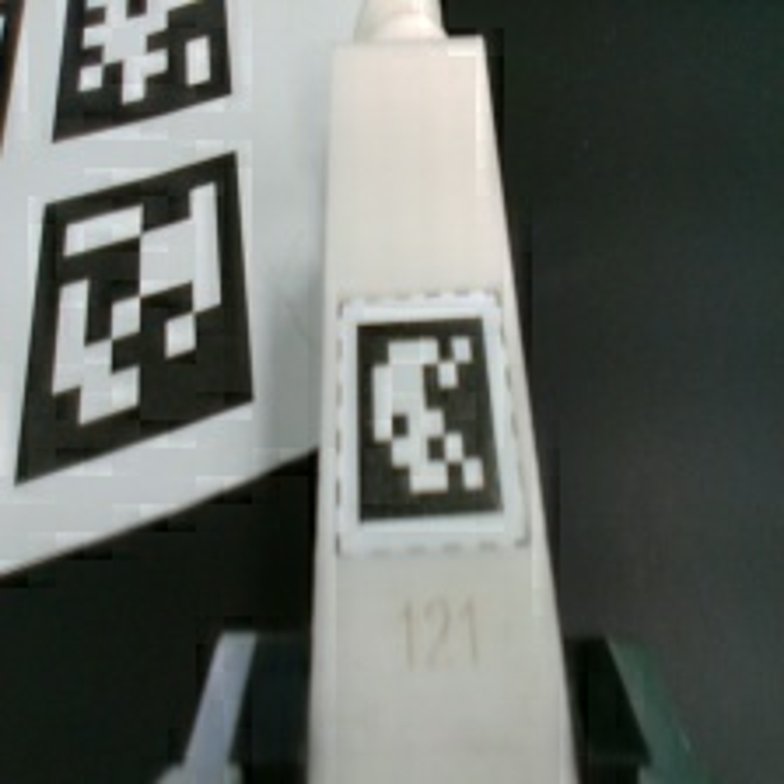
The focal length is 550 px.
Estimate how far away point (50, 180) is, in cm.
14.3
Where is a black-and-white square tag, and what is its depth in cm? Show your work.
Position in the image: (141, 316)
Opposite edges: (33, 324), (246, 310)
Size in pixels = √((246 - 33)² + (324 - 310)²) = 213 px
Physical size ≈ 4.8 cm
Distance from the camera = focal length · physical size / size in pixels = 550 · 4.8 / 213 = 12.4 cm
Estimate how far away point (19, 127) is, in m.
0.15
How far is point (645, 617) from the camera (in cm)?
10.0
